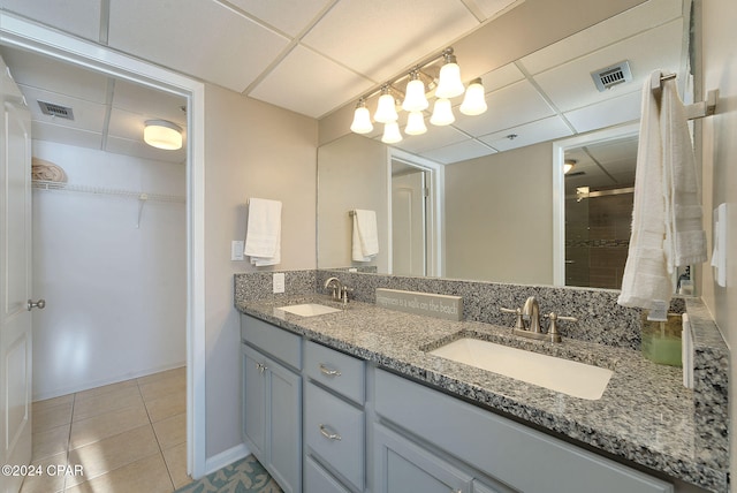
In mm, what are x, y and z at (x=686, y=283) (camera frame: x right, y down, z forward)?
(956, 112, 894)

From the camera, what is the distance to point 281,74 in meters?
1.57

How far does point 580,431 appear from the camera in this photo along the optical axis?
1.77 feet

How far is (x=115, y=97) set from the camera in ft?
5.73

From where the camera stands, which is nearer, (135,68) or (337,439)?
(337,439)

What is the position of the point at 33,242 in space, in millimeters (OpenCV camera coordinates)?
(-2612, -31, 2324)

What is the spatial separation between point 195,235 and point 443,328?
1354mm

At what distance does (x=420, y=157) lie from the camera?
1.66m

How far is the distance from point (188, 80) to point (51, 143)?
1.80m

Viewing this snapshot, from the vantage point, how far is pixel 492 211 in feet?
4.50

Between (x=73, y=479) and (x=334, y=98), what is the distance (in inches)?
99.0

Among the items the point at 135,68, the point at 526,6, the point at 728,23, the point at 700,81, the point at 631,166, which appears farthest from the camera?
the point at 135,68

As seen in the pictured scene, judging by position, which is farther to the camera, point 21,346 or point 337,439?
point 21,346

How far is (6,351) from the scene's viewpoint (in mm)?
1256

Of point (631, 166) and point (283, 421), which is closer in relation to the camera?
point (631, 166)

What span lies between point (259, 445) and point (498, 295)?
1.41 m

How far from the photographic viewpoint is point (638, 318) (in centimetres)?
92

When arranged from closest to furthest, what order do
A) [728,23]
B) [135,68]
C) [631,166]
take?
[728,23] < [631,166] < [135,68]

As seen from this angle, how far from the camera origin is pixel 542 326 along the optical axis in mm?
1088

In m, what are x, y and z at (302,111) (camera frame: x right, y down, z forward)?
(-0.44, -0.91, 1.99)

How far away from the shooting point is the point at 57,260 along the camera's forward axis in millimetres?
2426

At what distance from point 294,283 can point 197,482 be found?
44.4 inches

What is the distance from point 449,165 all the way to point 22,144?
2.15m
